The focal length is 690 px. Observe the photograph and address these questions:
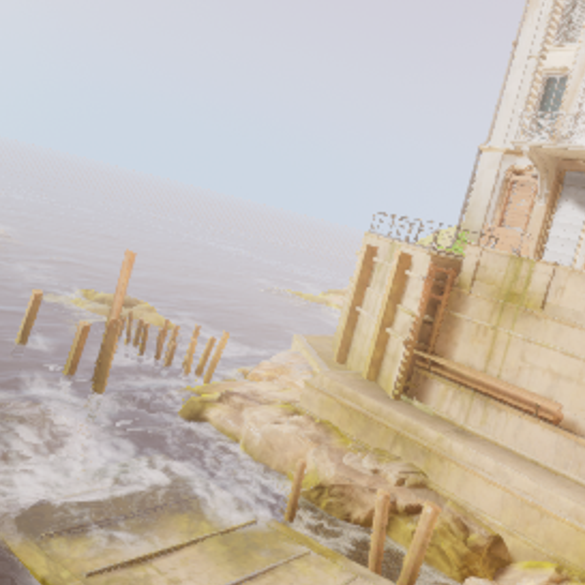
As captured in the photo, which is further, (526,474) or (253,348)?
(253,348)

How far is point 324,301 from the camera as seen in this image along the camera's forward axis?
67762mm

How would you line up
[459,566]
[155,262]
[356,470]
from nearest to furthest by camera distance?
[459,566] → [356,470] → [155,262]

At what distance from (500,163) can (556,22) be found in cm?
594

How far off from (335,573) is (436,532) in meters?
3.88

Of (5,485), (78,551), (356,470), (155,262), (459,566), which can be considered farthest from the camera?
(155,262)

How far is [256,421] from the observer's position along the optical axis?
934 inches

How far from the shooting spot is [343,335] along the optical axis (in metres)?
29.5

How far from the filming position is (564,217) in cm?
2667

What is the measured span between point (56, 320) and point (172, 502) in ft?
67.5

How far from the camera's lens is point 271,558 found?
16980mm

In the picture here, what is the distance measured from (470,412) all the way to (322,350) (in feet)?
31.9

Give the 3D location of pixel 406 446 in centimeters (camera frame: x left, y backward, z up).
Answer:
(-327, -2200, -456)

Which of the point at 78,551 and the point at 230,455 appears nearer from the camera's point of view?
the point at 78,551

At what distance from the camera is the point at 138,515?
17255 mm

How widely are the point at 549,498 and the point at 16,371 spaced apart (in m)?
19.3

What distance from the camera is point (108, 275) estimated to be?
54953 millimetres

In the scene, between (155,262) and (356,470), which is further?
(155,262)

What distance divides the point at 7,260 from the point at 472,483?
39478mm

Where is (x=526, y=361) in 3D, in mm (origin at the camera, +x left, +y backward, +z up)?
(-6829, -21962, -1925)

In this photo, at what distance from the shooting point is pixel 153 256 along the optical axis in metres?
75.6

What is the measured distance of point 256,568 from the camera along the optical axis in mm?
16298

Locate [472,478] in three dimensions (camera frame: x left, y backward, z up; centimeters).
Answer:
(-483, -2051, -506)
